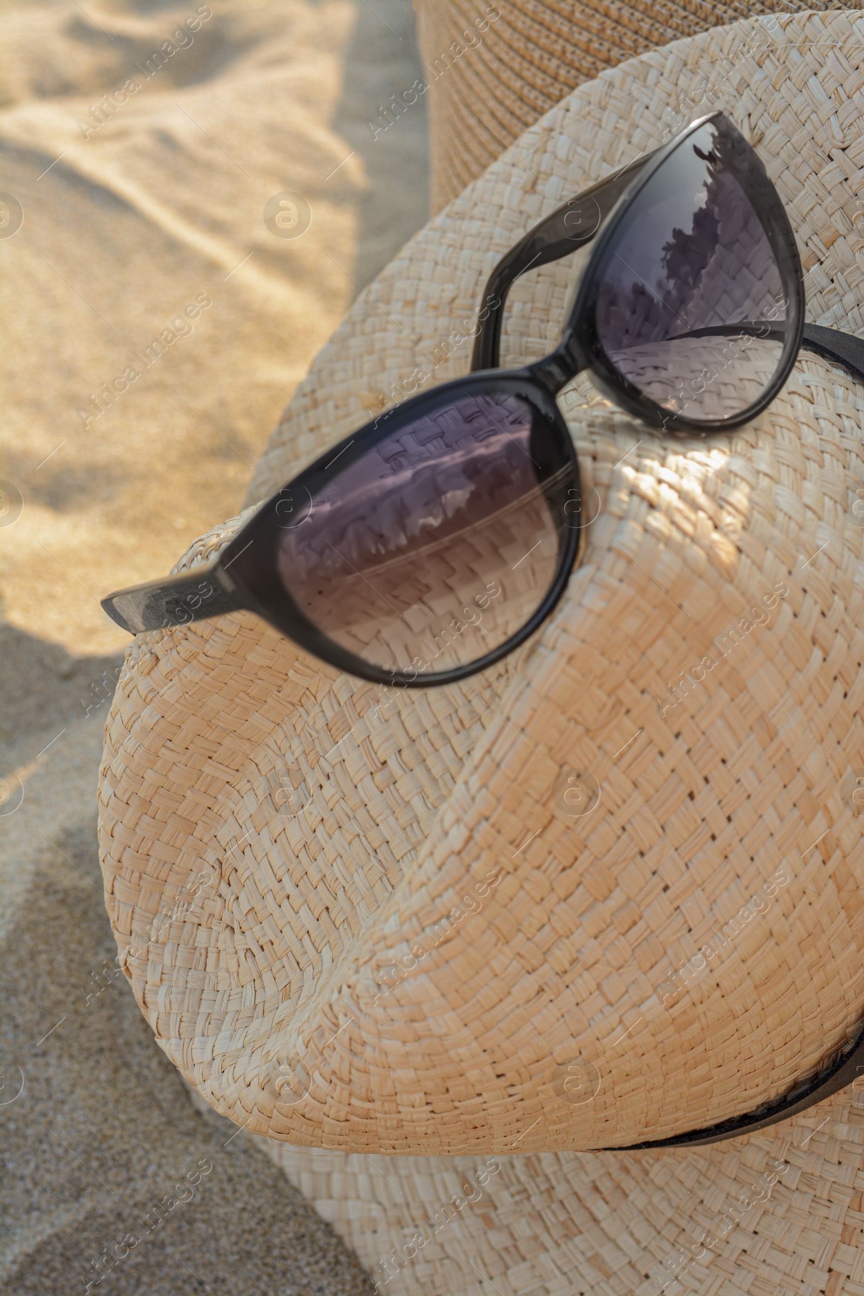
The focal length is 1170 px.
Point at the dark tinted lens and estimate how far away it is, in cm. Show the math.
Location: (434, 537)
Edges: (323, 630), (561, 431)
Apparent span = sqrt((561 - 323)**2 + (630 - 431)**2) = 310 px
Actual span ~ 4.9 cm
Depth = focal length * actual span / apparent span = 1170 * 4.9 / 310 = 18.5 cm
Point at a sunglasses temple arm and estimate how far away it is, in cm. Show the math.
Location: (544, 251)
Edges: (472, 371), (648, 153)
Apparent span = sqrt((648 - 472)**2 + (371 - 153)**2) = 280 px
Actual span ~ 5.9 cm
Depth = focal length * actual span / apparent span = 1170 * 5.9 / 280 = 24.7 cm
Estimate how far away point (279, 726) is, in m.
0.244
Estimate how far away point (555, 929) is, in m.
0.191
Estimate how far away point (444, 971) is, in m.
0.191
